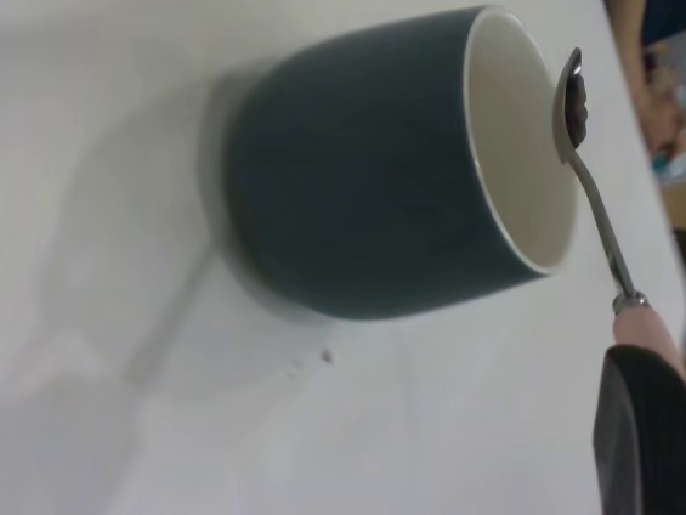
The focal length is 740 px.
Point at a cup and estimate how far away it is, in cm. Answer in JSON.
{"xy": [397, 184], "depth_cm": 19.8}
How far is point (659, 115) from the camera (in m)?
1.17
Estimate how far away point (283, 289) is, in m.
0.25
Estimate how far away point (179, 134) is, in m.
0.23
